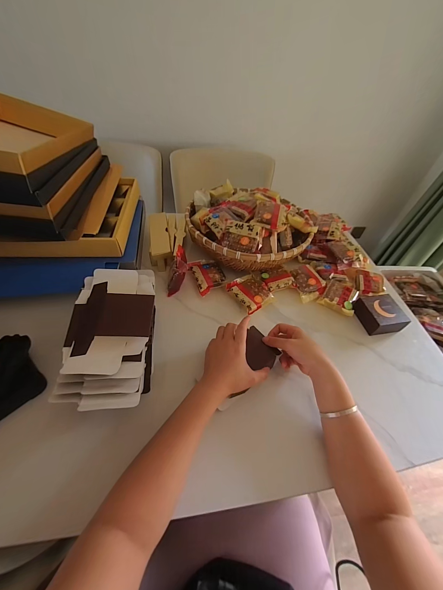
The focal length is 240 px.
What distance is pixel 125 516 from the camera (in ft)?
0.947

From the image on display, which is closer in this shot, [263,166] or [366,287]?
[366,287]

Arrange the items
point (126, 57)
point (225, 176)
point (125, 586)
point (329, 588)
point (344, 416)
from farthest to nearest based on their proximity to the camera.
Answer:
point (126, 57) → point (225, 176) → point (329, 588) → point (344, 416) → point (125, 586)

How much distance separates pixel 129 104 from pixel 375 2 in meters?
1.457

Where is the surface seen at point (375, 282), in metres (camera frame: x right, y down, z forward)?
(0.415, -0.033, 0.655)

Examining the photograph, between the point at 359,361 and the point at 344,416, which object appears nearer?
the point at 344,416

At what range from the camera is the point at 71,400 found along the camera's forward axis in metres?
0.369

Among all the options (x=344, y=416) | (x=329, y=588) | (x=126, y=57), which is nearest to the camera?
(x=344, y=416)

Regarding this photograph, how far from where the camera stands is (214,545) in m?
0.460

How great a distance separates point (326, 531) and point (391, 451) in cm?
32.5

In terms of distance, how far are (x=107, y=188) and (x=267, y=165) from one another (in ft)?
2.168

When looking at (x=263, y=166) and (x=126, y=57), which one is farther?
(x=126, y=57)

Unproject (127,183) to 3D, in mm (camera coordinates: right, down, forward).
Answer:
(-280, -334, 728)

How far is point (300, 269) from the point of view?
0.655m

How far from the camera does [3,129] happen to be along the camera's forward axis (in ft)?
1.911

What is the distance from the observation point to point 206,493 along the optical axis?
37.4 centimetres

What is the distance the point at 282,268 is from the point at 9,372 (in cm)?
63.0

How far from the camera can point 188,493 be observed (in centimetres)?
36.2

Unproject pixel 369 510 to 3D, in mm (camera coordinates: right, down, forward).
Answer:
(207, 303, 341)

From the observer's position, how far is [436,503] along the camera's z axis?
0.946m

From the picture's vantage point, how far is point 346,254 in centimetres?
67.8

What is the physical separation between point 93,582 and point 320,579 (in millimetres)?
452

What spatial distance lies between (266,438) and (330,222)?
2.062 feet
